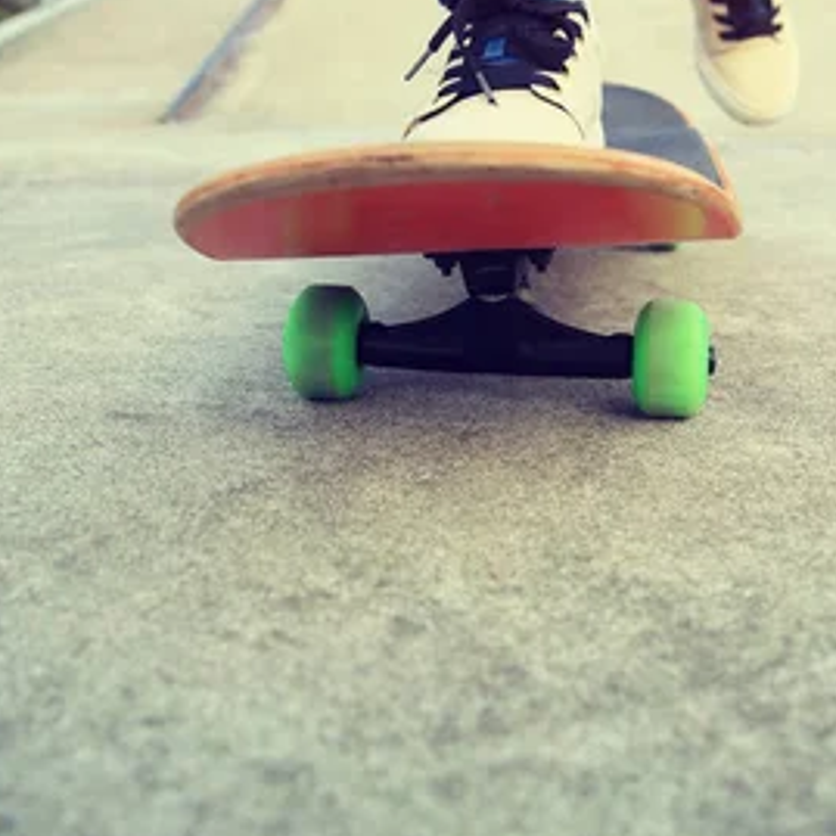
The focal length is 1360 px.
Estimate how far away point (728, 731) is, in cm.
36.9
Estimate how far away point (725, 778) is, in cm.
35.3
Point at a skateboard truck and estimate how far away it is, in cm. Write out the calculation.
Pixel: (498, 340)
Edges: (287, 327), (716, 352)
Apparent size = sqrt((716 - 287)^2 + (352 - 327)^2) = 430 px
Actual size: about 18.8 cm
Depth = focal length * actual size / apparent size = 1360 * 18.8 / 430 = 59.5 cm
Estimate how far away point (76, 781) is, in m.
0.352
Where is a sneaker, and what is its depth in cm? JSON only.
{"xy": [741, 20], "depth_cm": 94.0}
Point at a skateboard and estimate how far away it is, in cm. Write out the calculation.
Pixel: (486, 247)
Edges: (175, 228), (734, 234)
Apparent size = sqrt((734 - 175)^2 + (234 - 228)^2) = 559 px
Actual size: about 22.6 cm
Depth = focal length * actual size / apparent size = 1360 * 22.6 / 559 = 55.0 cm
